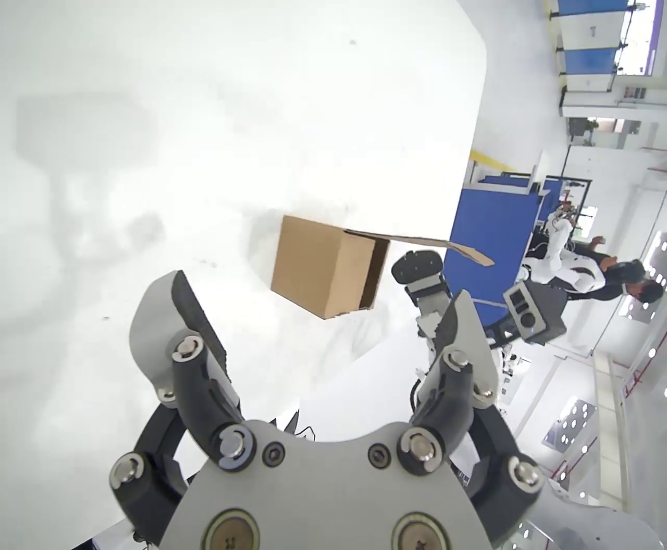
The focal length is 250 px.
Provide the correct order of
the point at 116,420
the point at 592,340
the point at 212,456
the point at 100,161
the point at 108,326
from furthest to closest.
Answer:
the point at 592,340, the point at 116,420, the point at 108,326, the point at 100,161, the point at 212,456

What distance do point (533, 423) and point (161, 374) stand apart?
7983 millimetres

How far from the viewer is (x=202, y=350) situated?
0.254ft

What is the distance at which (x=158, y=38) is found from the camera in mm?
138

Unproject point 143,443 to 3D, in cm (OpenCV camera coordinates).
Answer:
(-5.6, 5.0, 7.3)

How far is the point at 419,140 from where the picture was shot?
0.39m

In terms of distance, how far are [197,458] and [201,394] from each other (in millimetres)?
274

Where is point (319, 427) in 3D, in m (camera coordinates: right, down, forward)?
(-0.042, 1.223, 2.074)

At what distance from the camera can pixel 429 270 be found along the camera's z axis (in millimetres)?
303

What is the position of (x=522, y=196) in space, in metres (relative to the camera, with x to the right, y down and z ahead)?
(0.762, -0.330, 0.921)

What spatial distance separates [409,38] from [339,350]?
44.8cm

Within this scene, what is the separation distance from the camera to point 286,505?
0.161ft

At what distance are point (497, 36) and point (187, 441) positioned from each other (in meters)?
3.46

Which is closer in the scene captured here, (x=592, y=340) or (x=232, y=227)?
(x=232, y=227)

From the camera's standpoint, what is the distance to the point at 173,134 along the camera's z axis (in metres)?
0.16

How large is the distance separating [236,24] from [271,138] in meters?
0.08

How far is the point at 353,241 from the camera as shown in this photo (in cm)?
22.3

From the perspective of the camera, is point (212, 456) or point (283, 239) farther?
point (283, 239)

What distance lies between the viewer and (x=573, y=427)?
16.262ft

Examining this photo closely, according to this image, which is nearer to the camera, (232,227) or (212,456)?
(212,456)

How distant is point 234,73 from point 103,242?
0.496ft

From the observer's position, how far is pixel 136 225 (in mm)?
164

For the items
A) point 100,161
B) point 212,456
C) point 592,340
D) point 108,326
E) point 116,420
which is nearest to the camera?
point 212,456
